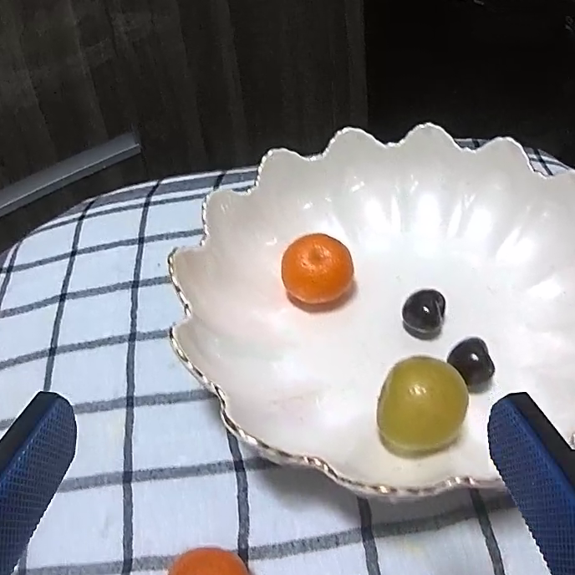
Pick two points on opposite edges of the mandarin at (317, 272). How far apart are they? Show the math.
Actual span ≈ 4.7 cm
Edge pixels: (281, 272), (354, 272)
Apparent span = 354 - 281 = 73 px
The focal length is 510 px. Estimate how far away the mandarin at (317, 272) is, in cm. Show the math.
Distance from the camera = focal length * actual span / apparent span = 510 * 4.7 / 73 = 32.8 cm
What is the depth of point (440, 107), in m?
0.743
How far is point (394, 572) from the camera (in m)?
0.206
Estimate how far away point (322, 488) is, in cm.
24.7
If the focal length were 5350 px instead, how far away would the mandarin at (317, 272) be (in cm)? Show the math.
Distance from the camera = focal length * actual span / apparent span = 5350 * 4.7 / 73 = 344.5 cm
